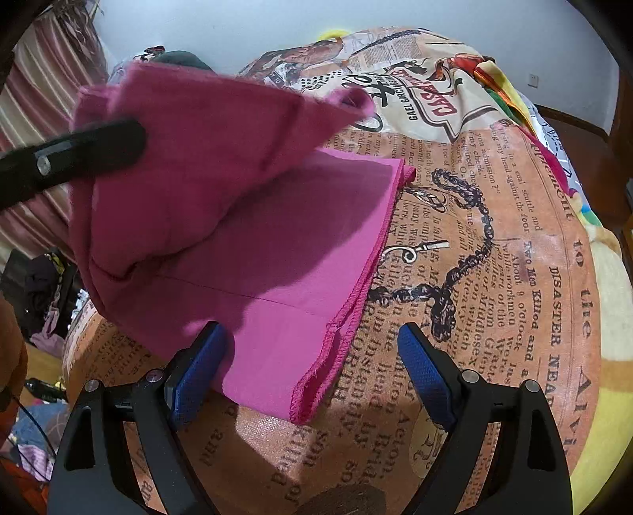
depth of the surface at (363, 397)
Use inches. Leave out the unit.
3.6
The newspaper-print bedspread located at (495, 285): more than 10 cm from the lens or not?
Yes
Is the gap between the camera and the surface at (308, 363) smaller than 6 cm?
No
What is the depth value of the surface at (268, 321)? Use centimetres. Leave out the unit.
11.5
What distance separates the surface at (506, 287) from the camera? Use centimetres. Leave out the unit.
13.8
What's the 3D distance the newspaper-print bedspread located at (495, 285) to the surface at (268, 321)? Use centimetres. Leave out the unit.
15.7
